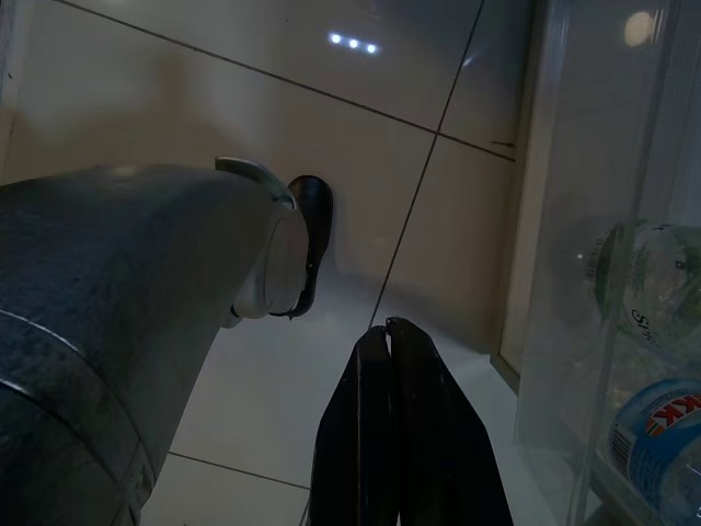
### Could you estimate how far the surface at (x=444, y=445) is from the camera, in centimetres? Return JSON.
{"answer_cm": 6.8}

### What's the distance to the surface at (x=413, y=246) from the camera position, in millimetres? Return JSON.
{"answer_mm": 653}

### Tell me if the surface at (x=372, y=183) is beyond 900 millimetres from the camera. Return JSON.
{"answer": false}

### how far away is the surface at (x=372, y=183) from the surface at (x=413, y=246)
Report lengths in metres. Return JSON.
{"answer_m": 0.109}

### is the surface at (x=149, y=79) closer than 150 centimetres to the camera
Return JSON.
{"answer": true}

